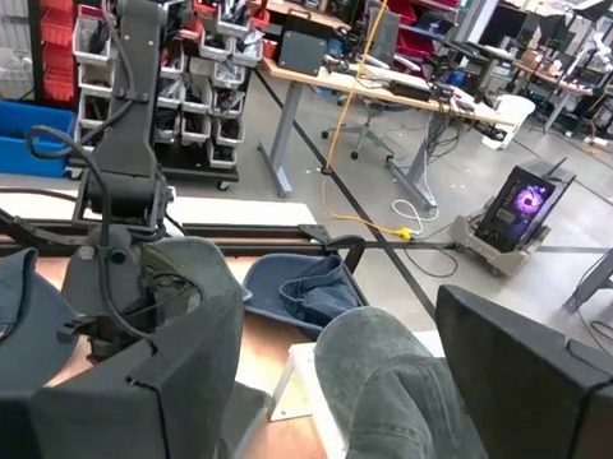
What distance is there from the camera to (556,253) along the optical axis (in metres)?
3.189

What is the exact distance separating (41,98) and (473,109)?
9.002 feet

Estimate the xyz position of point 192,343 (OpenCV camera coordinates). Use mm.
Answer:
(-20, 20, 70)

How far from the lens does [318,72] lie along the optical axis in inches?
92.38

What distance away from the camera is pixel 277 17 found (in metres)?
2.305

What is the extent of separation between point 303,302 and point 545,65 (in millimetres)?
5774

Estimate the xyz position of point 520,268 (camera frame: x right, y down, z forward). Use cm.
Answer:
(145.2, 26.5, 279.2)

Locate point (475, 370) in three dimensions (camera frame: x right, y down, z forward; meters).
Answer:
(0.035, 0.030, 0.086)

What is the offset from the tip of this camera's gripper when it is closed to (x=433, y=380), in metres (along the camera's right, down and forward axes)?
(0.113, 0.126, 0.283)

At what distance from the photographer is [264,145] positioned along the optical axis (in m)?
3.196

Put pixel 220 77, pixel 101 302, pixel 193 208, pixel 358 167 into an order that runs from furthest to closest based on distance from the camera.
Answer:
pixel 358 167 > pixel 220 77 > pixel 193 208 > pixel 101 302

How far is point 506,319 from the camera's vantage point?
3.23 inches

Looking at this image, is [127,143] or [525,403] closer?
[525,403]

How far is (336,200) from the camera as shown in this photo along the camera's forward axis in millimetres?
2845

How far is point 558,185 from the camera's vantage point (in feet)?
7.750

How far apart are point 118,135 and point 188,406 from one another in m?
0.392

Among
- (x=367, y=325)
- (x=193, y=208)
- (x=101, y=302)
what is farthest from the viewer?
(x=193, y=208)

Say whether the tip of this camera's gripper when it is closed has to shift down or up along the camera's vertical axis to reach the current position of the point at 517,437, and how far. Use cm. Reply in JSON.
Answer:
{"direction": "down", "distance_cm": 1.8}

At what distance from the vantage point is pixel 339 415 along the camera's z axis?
0.394 metres

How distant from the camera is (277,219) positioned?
0.884 meters

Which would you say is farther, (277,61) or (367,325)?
(277,61)

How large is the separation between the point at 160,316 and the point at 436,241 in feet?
8.373

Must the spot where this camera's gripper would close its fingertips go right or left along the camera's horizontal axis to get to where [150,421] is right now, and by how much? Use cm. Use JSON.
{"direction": "left", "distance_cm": 2.9}

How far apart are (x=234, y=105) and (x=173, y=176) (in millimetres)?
541

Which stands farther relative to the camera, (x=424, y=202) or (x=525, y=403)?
(x=424, y=202)

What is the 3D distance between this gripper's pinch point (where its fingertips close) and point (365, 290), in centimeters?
209.7

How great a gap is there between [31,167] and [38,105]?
1.774 ft
